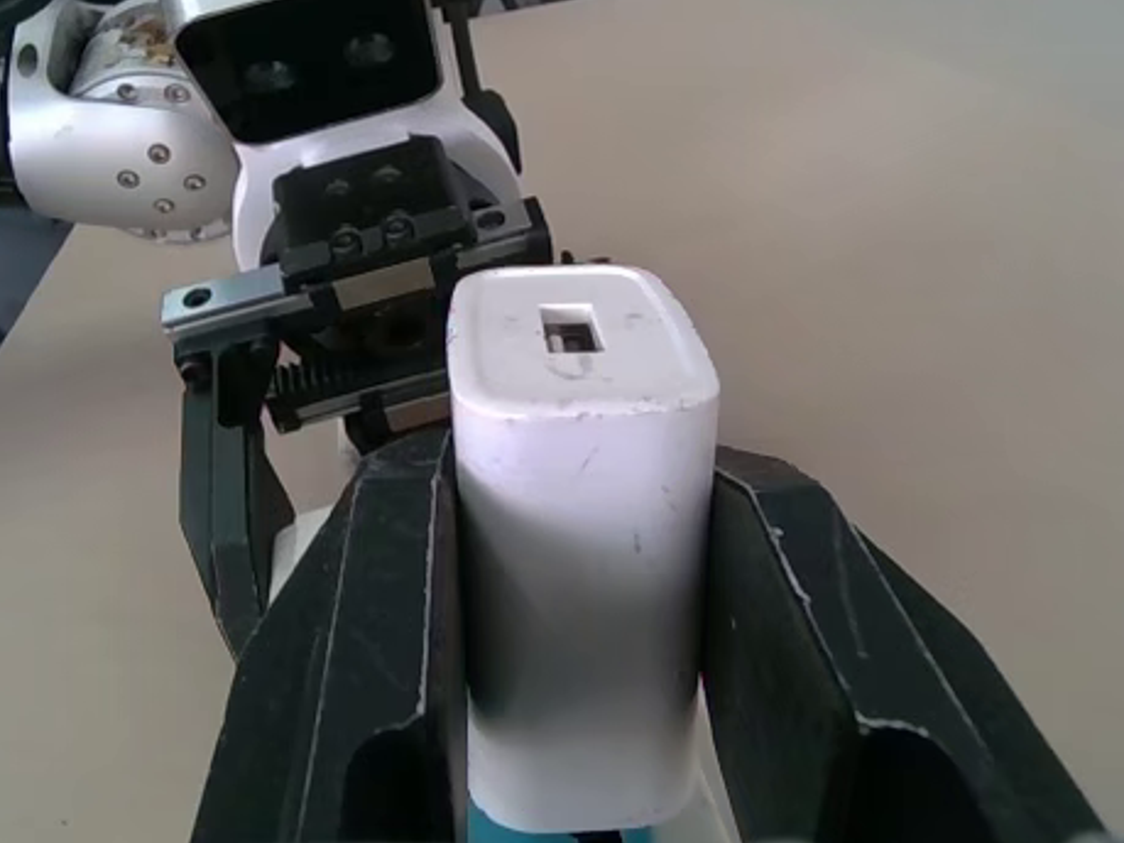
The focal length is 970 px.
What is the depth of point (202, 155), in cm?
25.6
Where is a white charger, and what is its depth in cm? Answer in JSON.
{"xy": [584, 528], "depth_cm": 7.9}
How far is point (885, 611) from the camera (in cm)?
6.5
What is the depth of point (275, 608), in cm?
6.6
